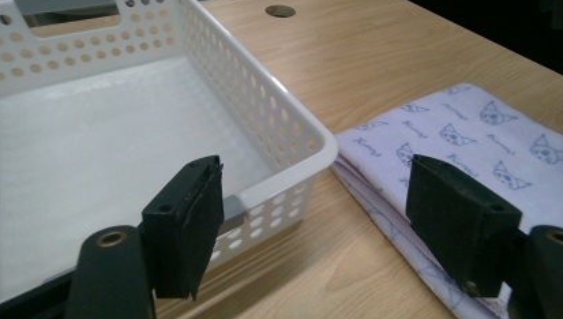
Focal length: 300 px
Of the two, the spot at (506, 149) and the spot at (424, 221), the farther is the spot at (506, 149).
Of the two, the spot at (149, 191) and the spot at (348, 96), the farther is the spot at (348, 96).
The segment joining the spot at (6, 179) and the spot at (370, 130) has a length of 29.5 cm.
